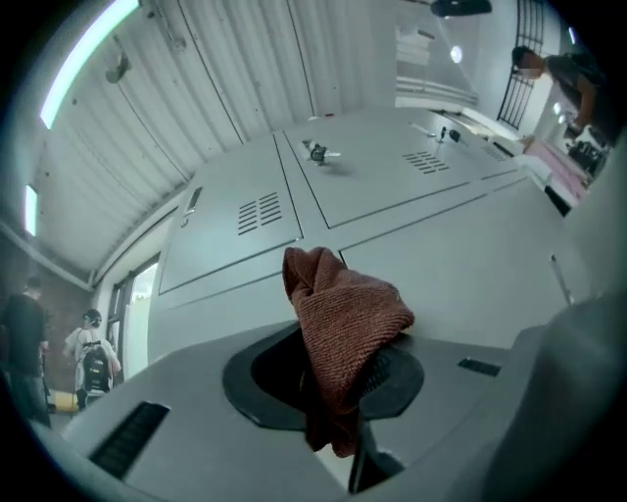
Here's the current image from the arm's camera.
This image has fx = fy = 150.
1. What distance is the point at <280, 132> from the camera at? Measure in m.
Approximately 0.372 meters.
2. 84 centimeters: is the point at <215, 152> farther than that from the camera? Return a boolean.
true
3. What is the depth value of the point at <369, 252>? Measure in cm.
The depth is 14.2 centimeters.
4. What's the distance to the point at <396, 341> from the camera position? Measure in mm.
70 millimeters or so.
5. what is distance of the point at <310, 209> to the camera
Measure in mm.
Close to 185 millimeters.
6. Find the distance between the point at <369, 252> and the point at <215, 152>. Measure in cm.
About 170.1 centimeters apart.
